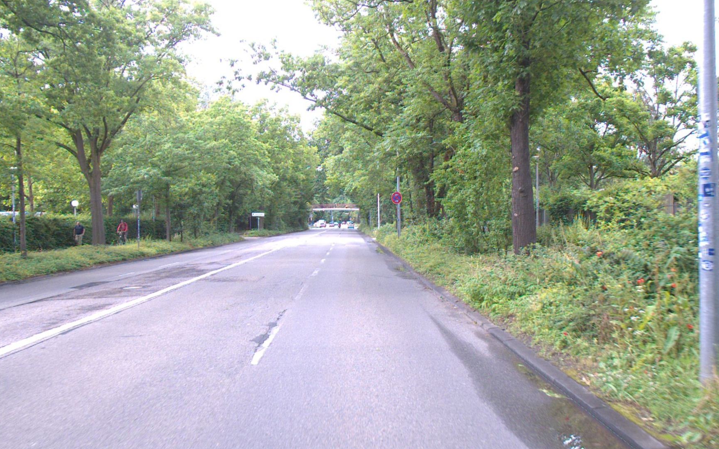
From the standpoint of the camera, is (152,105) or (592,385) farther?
(152,105)

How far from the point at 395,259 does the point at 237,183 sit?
37.8 metres

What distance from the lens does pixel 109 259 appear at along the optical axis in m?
28.5

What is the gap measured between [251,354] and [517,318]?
382 centimetres

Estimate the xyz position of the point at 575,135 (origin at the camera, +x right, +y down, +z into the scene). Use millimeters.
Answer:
(9901, -3894, 30463)

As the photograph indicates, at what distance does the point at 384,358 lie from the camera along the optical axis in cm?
749

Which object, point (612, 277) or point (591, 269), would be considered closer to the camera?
point (612, 277)

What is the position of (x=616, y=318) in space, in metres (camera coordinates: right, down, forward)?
(2.61, 0.91, 6.75)

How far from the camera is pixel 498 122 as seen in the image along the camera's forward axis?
42.0 feet

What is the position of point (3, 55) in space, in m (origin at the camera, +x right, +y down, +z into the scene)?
(-12.11, -5.49, 22.75)

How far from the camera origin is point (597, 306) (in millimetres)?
7055

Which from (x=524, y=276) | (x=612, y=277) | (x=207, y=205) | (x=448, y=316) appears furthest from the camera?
(x=207, y=205)

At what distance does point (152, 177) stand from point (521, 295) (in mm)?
32995

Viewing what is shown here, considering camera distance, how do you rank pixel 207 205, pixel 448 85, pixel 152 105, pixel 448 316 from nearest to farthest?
pixel 448 316 < pixel 448 85 < pixel 152 105 < pixel 207 205

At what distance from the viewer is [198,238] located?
46.8 meters

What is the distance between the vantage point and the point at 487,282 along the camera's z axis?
10399 mm

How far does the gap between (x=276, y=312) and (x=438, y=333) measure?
3259mm

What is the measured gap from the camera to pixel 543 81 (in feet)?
40.0

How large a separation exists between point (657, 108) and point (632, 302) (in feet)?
86.0

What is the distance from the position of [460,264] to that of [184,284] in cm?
681

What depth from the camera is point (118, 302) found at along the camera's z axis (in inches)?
510

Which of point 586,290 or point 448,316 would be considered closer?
point 586,290

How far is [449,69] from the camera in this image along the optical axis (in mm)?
20815
